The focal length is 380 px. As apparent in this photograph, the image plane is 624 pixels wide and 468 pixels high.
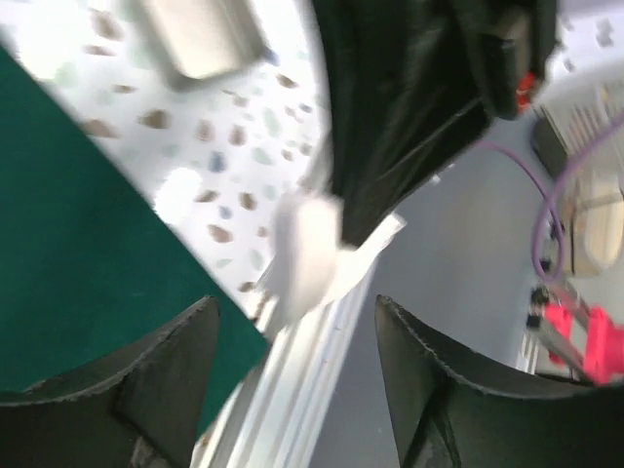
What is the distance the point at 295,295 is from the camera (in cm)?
15.5

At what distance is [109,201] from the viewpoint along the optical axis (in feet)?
0.87

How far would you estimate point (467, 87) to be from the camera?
12.9 centimetres

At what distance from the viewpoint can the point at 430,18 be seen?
9.7 cm

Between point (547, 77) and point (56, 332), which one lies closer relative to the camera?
point (547, 77)

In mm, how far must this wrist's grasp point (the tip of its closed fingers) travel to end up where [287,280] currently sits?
12

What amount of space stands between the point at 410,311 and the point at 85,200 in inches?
14.63

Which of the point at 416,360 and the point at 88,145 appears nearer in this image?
the point at 416,360

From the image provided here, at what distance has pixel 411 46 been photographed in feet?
0.32

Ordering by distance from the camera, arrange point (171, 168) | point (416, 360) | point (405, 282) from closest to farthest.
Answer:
point (416, 360) → point (171, 168) → point (405, 282)

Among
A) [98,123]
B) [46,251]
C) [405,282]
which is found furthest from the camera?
[405,282]

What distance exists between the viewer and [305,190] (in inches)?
14.94

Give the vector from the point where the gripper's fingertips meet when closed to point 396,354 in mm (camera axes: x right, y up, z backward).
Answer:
(31, -10, 36)

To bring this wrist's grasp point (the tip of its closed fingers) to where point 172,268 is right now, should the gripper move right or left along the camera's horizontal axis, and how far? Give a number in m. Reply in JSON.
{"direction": "left", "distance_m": 0.104}

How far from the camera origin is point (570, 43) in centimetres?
29.3

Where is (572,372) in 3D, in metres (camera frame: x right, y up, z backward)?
(0.589, -0.314, -0.870)

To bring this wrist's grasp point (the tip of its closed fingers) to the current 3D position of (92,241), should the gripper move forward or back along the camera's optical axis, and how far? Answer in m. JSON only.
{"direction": "forward", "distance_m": 0.108}

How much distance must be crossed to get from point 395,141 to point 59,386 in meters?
0.12

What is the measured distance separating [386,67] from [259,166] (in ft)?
0.82

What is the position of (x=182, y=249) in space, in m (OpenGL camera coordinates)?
(-0.106, -0.009, -0.296)

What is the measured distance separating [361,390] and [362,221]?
31.6cm

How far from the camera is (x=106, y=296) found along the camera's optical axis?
261 mm

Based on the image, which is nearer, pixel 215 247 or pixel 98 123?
pixel 98 123

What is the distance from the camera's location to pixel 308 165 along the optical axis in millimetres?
383

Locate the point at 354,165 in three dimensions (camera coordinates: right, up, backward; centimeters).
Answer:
(1.3, 2.7, -14.2)

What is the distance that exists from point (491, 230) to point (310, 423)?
0.43 meters

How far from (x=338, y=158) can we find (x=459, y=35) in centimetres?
5.9
